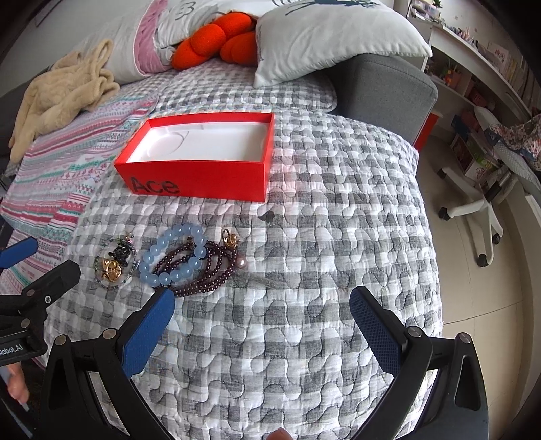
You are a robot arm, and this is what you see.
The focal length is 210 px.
### What is the distance between the camera and the point at (107, 131)? Measure in millimetres.
about 418 millimeters

### Work out how far the point at (339, 113) is from the camera's viewpoint. Measure in millimetres.
about 372 millimeters

### Estimate the real-world distance between the point at (191, 98) and the point at (339, 113). Measure in millimetres.
about 336 millimeters

### Checking: how far is the point at (300, 283) from my camera right now? Measure in millimetres.
about 179 millimeters

### So how far away from us is the point at (176, 342) in this picture? Measure in millimetres.
about 151 millimeters

### Depth to the point at (121, 183), please. Measure in millimetres.
about 247 millimeters

